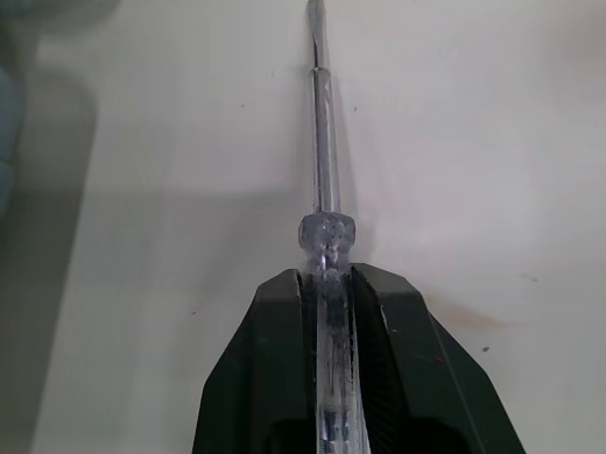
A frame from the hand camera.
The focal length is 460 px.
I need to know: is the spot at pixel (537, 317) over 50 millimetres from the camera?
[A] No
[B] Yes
B
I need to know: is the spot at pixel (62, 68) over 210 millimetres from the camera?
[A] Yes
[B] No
B
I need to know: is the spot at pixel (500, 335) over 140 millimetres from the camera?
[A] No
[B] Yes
A
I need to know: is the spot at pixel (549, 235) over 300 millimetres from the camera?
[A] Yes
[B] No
B
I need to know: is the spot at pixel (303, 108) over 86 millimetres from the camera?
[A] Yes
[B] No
A
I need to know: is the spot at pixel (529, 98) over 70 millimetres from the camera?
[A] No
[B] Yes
B
